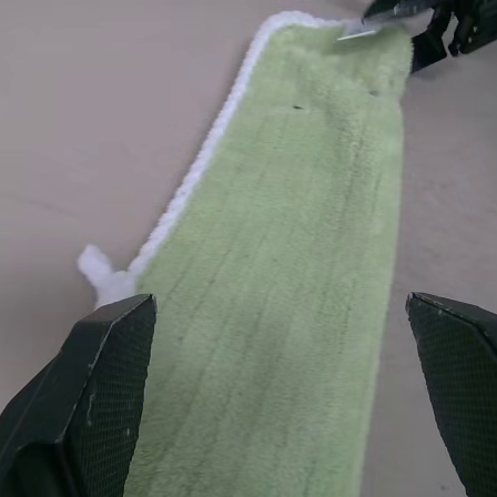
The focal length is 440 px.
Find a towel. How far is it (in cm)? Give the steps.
Position in the image: (266, 260)
Edge pixels: (79, 261), (389, 285)
Size in the image = sqrt((389 - 79)^2 + (285 - 261)^2) = 311 px
Actual size ≈ 14.0 cm
Distance from the camera = focal length * actual size / size in the image = 440 * 14.0 / 311 = 19.8 cm
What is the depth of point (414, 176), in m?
0.255
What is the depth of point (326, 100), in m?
0.278
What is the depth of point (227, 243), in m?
0.201
